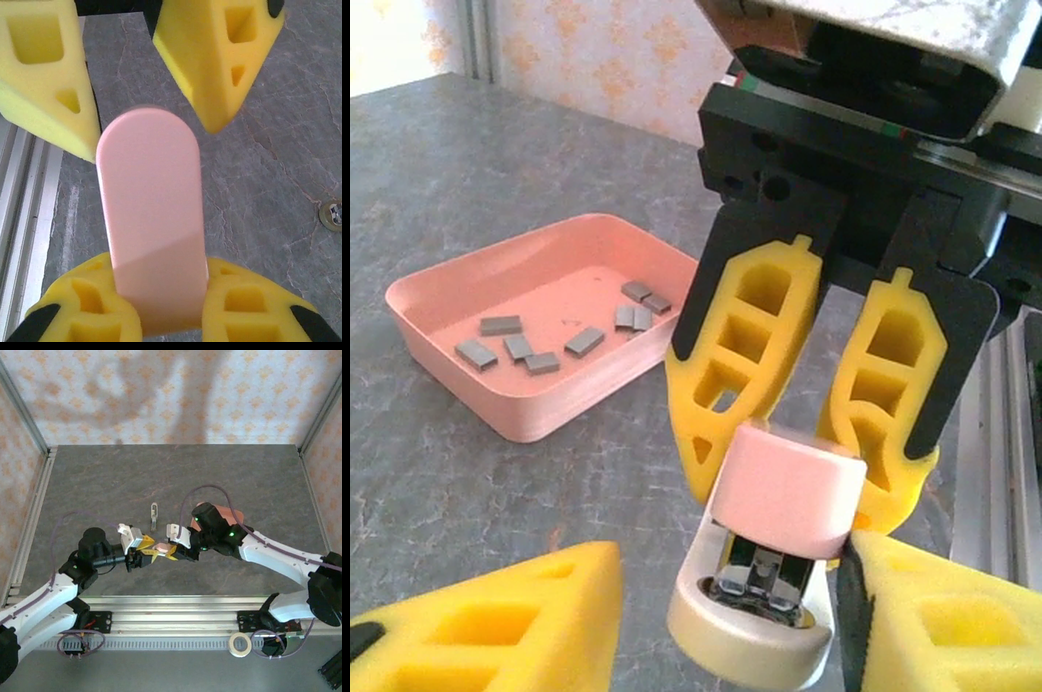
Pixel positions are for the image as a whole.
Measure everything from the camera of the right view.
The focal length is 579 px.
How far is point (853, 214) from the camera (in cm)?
13.3
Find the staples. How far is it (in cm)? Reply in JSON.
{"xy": [521, 346], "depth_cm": 36.7}
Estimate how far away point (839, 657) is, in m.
0.26
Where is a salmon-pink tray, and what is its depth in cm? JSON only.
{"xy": [536, 402], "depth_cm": 29.4}
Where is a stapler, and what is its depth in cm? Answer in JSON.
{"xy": [787, 497], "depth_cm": 9.7}
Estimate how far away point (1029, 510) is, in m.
0.34
